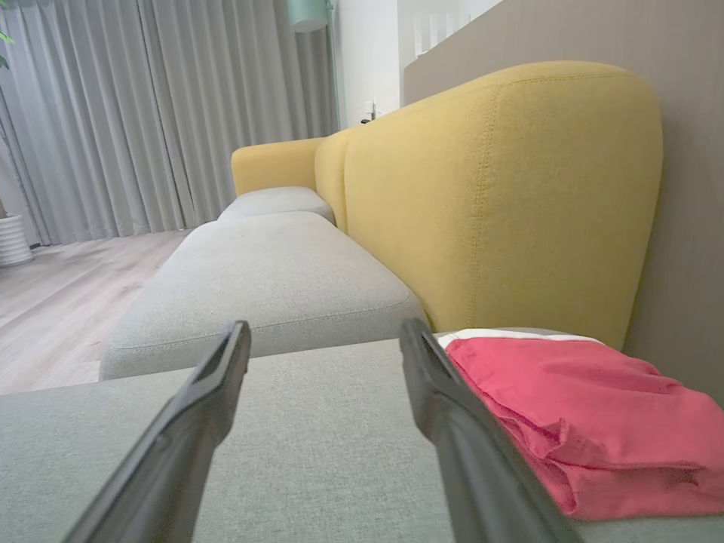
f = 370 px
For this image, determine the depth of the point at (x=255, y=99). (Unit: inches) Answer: 128.4 in
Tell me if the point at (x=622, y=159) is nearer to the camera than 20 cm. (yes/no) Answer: no
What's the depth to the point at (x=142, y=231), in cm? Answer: 334.0 cm
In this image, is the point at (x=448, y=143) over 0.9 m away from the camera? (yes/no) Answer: no
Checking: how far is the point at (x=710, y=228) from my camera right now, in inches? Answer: 21.0 in
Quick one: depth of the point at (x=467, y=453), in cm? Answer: 7.2 cm
